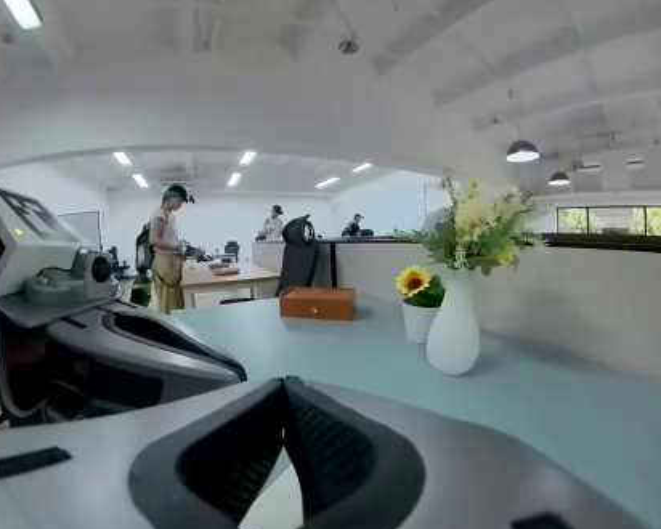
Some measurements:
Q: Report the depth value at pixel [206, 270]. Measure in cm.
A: 196 cm.
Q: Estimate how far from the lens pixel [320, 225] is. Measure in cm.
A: 584 cm.
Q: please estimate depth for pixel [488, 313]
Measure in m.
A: 0.61 m.
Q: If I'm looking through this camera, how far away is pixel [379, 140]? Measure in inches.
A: 134 in.
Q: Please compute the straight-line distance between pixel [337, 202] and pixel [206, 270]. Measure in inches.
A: 174 in.
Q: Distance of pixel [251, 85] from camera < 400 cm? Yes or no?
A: Yes.
